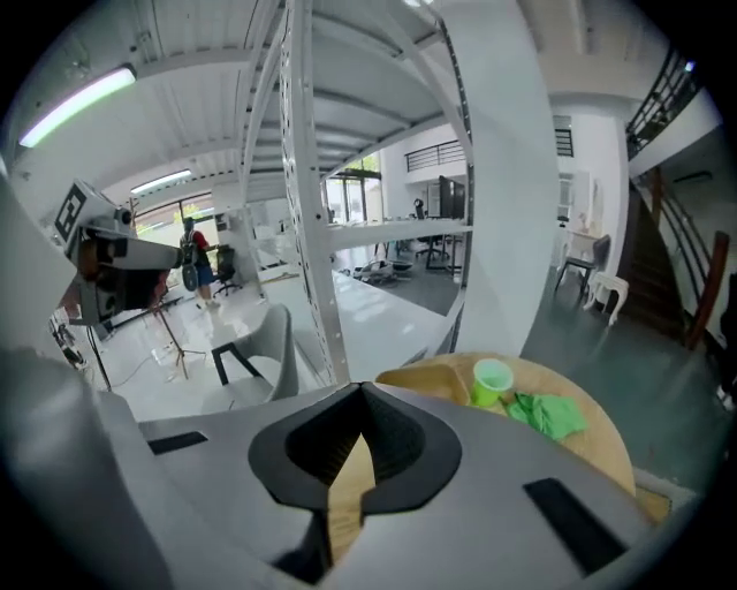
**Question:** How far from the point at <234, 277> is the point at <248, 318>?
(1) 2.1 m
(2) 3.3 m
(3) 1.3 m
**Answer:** 1

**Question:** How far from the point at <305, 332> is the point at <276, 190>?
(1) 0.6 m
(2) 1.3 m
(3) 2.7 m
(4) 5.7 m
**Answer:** 2

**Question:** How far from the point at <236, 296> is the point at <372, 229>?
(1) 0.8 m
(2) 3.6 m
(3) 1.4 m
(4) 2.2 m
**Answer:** 2

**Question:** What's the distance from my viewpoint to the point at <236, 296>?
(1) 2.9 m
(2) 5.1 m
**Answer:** 1

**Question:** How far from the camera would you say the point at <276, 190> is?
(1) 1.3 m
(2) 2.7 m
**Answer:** 1

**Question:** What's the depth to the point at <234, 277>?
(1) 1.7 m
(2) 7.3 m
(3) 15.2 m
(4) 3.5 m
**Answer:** 4

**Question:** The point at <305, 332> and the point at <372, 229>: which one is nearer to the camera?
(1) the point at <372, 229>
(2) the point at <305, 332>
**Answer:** 1

